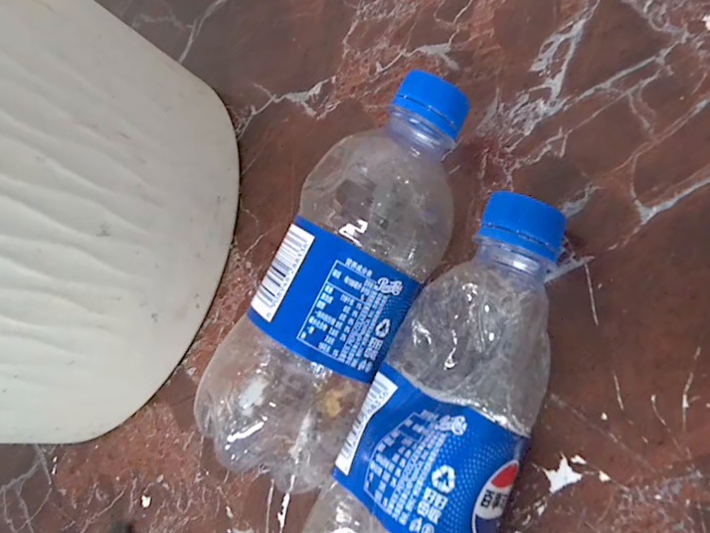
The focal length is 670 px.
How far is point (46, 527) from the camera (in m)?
0.367
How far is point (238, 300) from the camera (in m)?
0.346
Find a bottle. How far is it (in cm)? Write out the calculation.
Pixel: (283, 381)
Endpoints: (281, 245), (406, 311)
Apparent span = √((406 - 281)² + (311 - 245)²) = 141 px
True span ≈ 5.2 cm
Distance = focal length · true span / apparent span = 670 · 5.2 / 141 = 24.7 cm
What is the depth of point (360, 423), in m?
0.237
